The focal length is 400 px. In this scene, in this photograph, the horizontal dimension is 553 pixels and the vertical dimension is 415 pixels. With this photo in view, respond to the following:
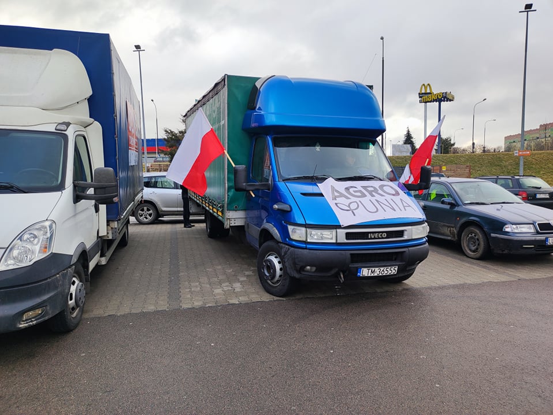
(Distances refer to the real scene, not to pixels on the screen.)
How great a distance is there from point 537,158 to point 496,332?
4819 centimetres

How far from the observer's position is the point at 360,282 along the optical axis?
250 inches

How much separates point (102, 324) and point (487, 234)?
266 inches

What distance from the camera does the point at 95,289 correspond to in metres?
5.96

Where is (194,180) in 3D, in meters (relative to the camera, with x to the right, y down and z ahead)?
(-1.34, -0.44, 6.58)

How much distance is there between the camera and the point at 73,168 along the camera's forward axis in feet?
14.2

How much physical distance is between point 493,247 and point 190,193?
7.79 m

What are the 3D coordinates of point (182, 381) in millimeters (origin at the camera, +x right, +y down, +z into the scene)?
(-775, 1443, 3338)

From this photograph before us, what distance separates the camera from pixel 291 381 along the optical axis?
3342mm

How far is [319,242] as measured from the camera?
4800mm

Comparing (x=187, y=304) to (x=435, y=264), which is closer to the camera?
(x=187, y=304)

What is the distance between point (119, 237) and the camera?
7.98 metres

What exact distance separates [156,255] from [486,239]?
21.6 feet

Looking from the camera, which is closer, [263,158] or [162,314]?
[162,314]

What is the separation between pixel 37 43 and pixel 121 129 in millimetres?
1570

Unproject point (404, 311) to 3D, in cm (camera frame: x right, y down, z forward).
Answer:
(160, 129, 502)

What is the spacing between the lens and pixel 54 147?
4314mm

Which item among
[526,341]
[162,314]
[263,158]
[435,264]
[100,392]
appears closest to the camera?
[100,392]

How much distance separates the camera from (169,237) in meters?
10.7

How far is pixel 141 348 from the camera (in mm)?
3964

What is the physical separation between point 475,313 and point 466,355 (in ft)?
4.21

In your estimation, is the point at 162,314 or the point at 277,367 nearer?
the point at 277,367

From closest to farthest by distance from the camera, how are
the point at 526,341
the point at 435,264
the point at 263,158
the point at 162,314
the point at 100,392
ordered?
the point at 100,392 < the point at 526,341 < the point at 162,314 < the point at 263,158 < the point at 435,264
